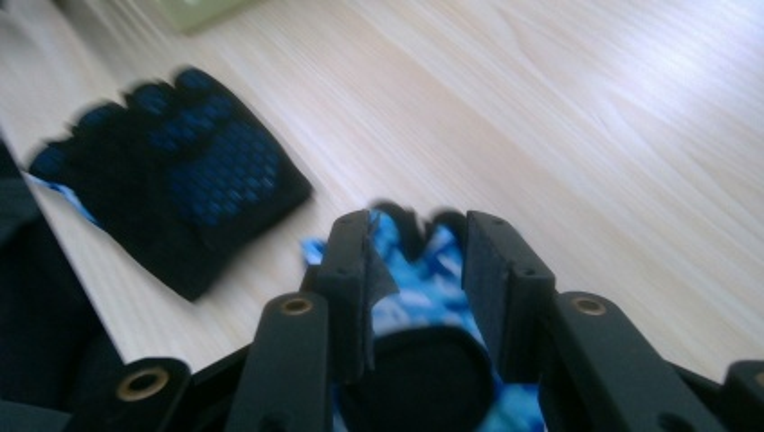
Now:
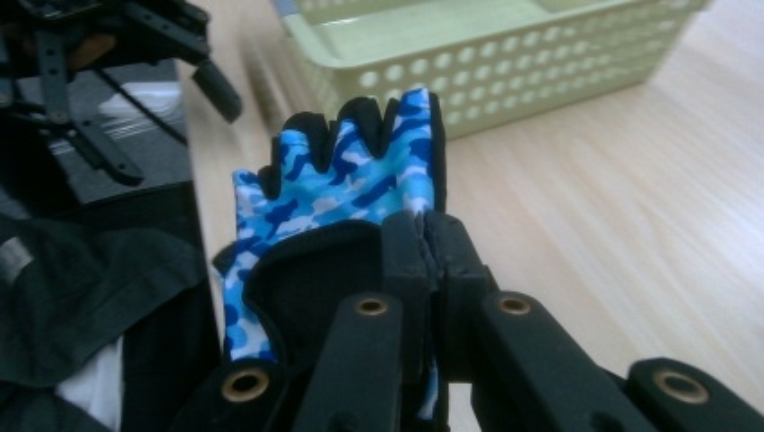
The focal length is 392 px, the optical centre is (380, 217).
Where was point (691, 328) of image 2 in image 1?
[555, 109]
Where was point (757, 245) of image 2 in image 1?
[604, 24]
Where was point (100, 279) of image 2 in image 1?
out of view
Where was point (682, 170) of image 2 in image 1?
out of view
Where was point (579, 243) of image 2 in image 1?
[443, 58]
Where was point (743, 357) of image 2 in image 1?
[600, 122]
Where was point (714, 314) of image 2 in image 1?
[574, 92]
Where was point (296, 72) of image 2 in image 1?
out of view
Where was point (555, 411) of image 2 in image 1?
on the gripper
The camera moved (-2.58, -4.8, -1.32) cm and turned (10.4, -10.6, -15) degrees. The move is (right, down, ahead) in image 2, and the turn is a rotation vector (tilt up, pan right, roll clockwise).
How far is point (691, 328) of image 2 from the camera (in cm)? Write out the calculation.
Same point in image 1: (555, 109)
Lens distortion: small
Without the rotation = (555, 109) rotated by (-10.4, 10.6, 15) degrees = (660, 237)
Shift in y = 237 - 328 = -91 px
Pixels from centre = 237 - 217 = 20 px
Depth = (focal length * move down - pixels from centre * move ahead) / shift = (392 * (-4.8) - 20 * (-1.32)) / (-91) = (-1881.6 - (-26.4)) / (-91) = -1855.2 / (-91) = 20.4 cm
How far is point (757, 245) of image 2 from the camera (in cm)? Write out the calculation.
Same point in image 1: (604, 24)
Lens distortion: small
Without the rotation = (604, 24) rotated by (-10.4, 10.6, 15) degrees = (733, 162)
Shift in y = 162 - 245 = -83 px
Pixels from centre = 162 - 217 = -55 px
Depth = (focal length * move down - pixels from centre * move ahead) / shift = (392 * (-4.8) - (-55) * (-1.32)) / (-83) = (-1881.6 - 72.6) / (-83) = -1954.2 / (-83) = 23.5 cm
